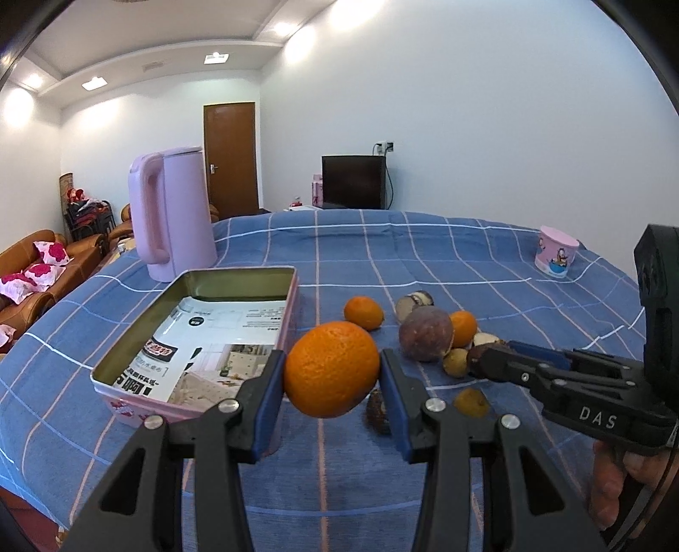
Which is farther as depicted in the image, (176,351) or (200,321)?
(200,321)

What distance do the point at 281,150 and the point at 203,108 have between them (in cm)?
167.4

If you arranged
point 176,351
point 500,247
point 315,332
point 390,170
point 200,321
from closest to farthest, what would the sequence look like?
point 315,332, point 176,351, point 200,321, point 500,247, point 390,170

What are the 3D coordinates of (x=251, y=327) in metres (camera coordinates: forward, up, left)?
(0.268, -0.039, 0.086)

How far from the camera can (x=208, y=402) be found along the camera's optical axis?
17.6 centimetres

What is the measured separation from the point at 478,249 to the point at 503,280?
4.55 inches

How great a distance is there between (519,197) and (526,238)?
751 millimetres

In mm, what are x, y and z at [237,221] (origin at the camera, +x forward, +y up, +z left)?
(494, 140, 194)

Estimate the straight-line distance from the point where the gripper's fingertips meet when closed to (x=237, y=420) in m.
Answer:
0.067

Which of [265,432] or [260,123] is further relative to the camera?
[260,123]

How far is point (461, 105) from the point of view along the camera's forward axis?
1036mm

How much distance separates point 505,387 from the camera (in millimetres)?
181

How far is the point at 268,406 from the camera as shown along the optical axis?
0.082 metres

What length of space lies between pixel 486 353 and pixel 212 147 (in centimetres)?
451.9

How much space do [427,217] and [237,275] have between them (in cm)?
38.8

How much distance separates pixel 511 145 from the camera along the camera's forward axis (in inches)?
35.23

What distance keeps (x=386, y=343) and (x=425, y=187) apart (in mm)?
1515

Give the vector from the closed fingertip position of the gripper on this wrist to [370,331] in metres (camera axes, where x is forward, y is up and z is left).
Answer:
(0.132, -0.008, -0.039)

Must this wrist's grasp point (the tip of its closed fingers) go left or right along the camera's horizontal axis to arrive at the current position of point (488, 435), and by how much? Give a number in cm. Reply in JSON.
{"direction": "right", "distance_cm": 5.0}

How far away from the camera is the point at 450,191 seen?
1.328 m

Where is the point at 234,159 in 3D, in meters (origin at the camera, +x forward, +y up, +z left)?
(3.714, 2.180, 1.635)

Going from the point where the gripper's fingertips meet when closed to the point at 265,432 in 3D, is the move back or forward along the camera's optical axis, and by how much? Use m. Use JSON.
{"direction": "back", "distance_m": 0.056}

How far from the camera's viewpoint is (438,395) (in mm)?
184

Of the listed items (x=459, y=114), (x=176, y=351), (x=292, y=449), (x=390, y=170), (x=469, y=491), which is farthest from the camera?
(x=390, y=170)

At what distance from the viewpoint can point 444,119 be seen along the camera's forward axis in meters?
1.169

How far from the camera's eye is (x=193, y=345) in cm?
23.4
